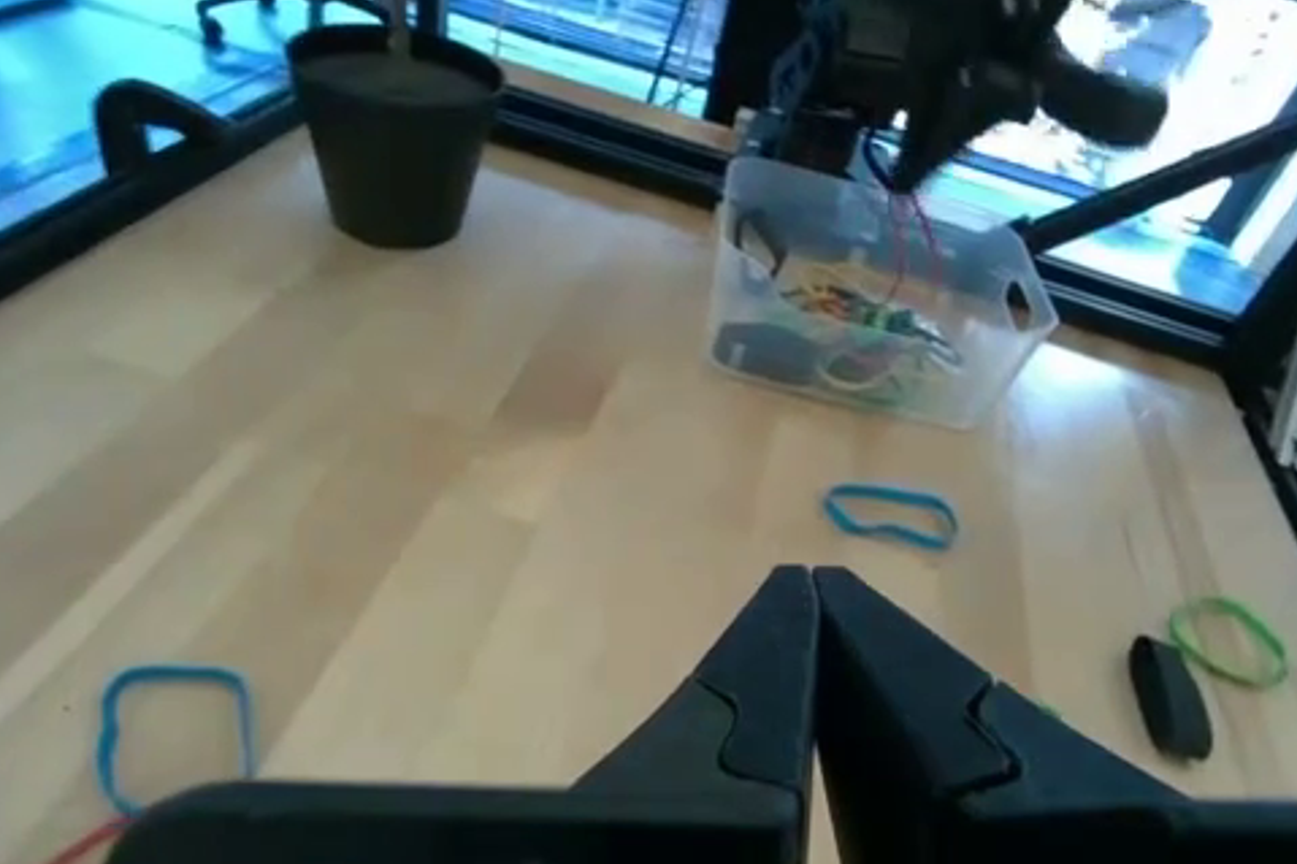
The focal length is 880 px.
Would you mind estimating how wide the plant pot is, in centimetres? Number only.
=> 9.7
